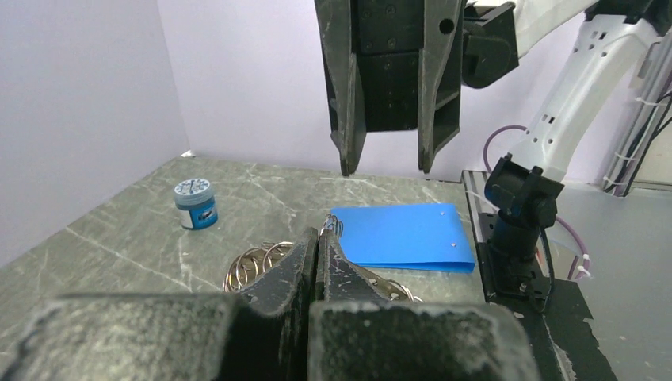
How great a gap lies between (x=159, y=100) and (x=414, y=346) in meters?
0.907

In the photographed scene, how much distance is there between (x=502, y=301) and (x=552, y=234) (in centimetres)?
20.4

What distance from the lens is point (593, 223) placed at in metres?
0.604

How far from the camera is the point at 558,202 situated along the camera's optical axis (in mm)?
666

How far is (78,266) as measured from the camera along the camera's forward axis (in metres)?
0.516

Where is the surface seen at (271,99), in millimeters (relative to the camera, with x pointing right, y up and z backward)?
(-151, 220, -809)

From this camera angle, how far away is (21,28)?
0.509 m

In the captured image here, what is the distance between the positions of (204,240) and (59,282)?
0.204 meters

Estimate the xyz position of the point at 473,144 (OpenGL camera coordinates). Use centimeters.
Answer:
(30.6, 10.7, -75.5)

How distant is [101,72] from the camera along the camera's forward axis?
2.115 ft

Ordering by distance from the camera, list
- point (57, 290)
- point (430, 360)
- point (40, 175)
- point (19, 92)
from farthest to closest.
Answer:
point (40, 175) > point (19, 92) > point (57, 290) > point (430, 360)

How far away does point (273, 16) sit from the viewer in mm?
716

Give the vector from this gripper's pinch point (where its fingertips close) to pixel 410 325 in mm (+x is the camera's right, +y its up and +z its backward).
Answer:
(13, 5, 117)

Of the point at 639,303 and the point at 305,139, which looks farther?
the point at 305,139

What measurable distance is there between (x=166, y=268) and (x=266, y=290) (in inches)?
19.77

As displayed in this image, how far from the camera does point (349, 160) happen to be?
174 mm

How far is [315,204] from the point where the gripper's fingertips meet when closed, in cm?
52.2

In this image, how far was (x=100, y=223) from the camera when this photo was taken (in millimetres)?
616

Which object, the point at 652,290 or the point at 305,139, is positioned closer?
the point at 652,290

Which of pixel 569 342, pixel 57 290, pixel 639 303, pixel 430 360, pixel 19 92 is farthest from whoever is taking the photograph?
pixel 19 92

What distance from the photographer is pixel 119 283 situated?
0.485 meters

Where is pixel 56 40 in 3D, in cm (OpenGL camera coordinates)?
(-46.1, 25.2, -56.0)

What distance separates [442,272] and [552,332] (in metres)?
0.149

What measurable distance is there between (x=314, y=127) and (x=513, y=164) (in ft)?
1.561

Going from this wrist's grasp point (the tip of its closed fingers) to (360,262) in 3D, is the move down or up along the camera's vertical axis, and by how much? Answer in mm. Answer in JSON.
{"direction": "down", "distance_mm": 87}

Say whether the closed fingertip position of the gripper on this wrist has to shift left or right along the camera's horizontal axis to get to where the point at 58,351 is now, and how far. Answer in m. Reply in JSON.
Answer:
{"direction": "left", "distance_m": 0.019}

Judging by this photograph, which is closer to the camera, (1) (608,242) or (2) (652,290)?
(2) (652,290)
